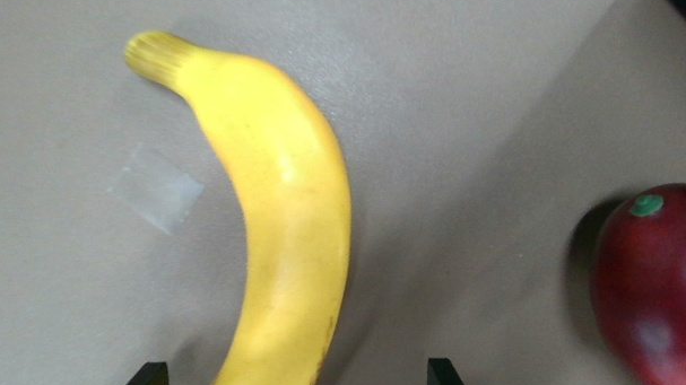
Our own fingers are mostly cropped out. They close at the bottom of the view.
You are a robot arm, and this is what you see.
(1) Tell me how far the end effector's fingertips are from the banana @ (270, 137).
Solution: Close to 8.8 cm.
